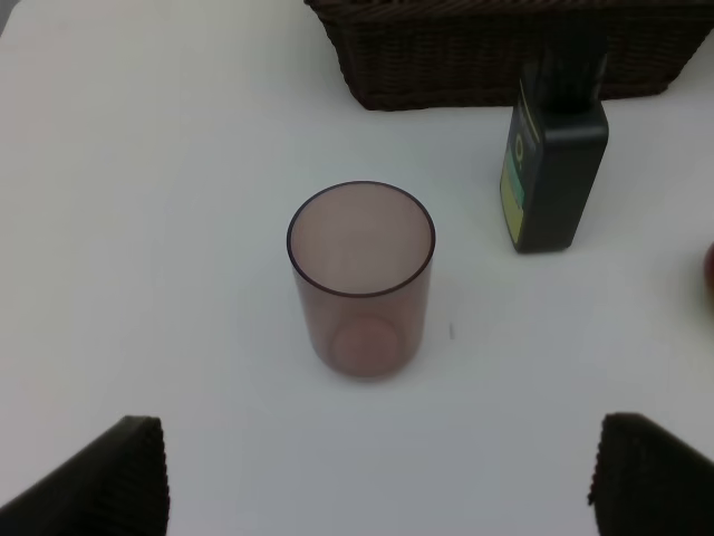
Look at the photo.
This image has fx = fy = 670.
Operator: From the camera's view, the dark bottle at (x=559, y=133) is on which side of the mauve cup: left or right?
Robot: right
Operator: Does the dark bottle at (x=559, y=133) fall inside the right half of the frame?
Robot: yes
